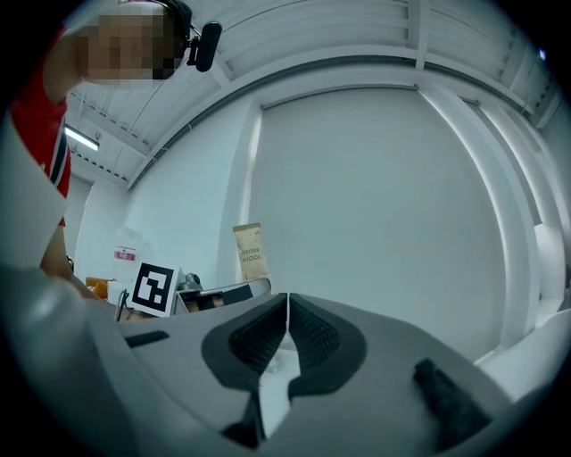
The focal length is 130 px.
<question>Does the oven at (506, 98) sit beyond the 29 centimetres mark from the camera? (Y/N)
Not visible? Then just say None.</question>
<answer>None</answer>
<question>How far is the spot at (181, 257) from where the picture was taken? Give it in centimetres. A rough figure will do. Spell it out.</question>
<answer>Sixty-two centimetres.</answer>
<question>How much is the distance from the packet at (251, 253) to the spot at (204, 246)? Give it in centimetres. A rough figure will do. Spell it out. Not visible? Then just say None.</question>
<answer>Forty-eight centimetres.</answer>
